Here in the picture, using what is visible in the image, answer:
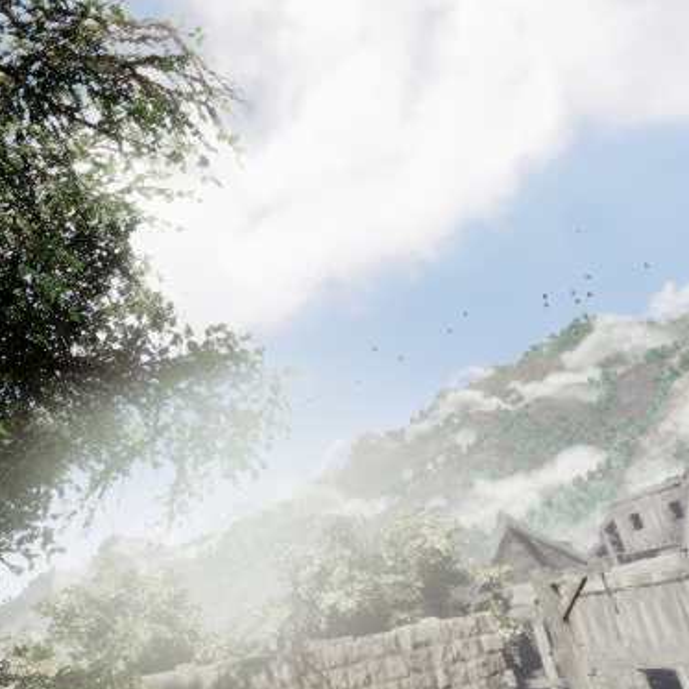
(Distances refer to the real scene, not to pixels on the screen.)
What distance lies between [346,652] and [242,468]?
863cm

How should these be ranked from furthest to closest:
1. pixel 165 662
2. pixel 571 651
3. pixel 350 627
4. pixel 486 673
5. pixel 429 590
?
pixel 350 627, pixel 429 590, pixel 165 662, pixel 486 673, pixel 571 651

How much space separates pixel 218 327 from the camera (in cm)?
357

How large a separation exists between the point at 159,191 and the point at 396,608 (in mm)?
18974

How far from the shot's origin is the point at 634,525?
39.2 m

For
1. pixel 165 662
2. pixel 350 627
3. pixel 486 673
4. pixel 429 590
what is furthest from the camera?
pixel 350 627

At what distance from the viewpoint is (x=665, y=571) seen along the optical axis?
2172 centimetres

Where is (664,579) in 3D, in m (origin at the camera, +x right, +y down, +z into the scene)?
(10.55, 8.00, 21.73)

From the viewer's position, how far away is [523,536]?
3198cm

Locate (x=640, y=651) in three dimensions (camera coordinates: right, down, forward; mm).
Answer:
(9868, 10569, 21849)

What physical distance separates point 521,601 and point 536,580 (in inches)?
589

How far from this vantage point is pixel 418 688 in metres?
11.8

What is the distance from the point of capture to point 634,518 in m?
39.7

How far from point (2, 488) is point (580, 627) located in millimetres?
23958

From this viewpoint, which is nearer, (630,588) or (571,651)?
(571,651)

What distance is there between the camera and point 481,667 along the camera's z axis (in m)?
13.2

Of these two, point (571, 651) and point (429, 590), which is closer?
point (571, 651)

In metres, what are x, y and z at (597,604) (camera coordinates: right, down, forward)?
(9.01, 9.60, 23.16)

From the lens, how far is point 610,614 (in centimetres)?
2279

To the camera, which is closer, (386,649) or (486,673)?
(386,649)

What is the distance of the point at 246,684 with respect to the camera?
10.7 metres

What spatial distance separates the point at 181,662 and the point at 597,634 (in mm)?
15038

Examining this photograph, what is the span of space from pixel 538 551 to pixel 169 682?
24.1m
